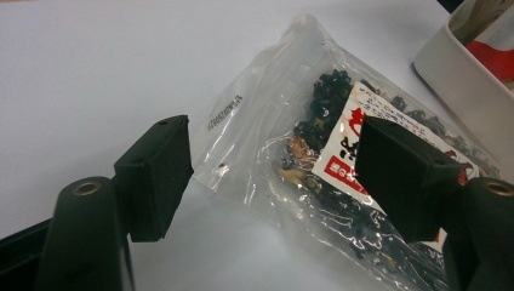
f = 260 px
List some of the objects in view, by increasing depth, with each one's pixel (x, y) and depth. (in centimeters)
- clear plastic food bag: [262, 142]; 16.2 cm
- white plastic container: [480, 101]; 24.5 cm

